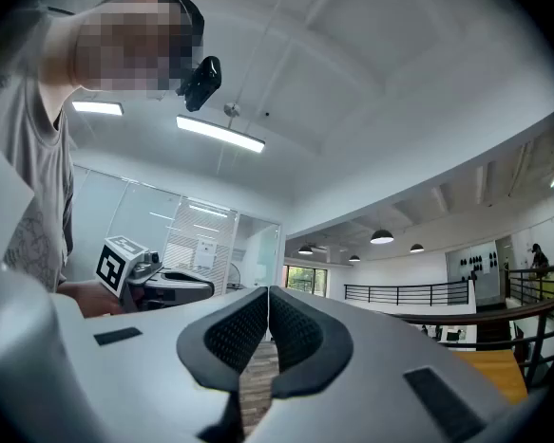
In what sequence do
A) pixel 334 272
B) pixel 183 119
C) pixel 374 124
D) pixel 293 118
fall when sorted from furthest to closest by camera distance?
pixel 334 272
pixel 293 118
pixel 374 124
pixel 183 119

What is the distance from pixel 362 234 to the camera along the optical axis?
5.178 meters

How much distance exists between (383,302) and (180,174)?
7740 millimetres

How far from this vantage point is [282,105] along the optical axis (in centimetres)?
186.3

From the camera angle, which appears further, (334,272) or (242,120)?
(334,272)

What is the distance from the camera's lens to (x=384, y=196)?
50.33 inches

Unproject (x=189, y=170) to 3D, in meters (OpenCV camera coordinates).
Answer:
(-1.673, -0.989, 2.398)

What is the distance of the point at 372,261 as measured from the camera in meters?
5.552

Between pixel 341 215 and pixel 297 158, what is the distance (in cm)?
155.4

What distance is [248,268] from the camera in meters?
2.958

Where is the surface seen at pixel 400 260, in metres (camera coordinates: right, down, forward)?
(4.843, 1.526, 4.585)

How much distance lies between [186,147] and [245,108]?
1.443 meters

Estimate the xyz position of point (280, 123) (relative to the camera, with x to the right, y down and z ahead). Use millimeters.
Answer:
(76, -1639, 2130)

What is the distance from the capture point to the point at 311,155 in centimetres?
257.8

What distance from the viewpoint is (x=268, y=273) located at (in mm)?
2756

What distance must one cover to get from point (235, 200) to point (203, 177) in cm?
76.0

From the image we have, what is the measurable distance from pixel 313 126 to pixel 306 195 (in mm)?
1242

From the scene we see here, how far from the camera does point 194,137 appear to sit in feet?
7.242

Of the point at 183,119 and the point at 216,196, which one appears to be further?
the point at 216,196

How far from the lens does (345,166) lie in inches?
75.47

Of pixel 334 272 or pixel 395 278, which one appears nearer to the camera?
pixel 395 278

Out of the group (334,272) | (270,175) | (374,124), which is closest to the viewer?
(374,124)

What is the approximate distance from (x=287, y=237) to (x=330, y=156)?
1726 mm
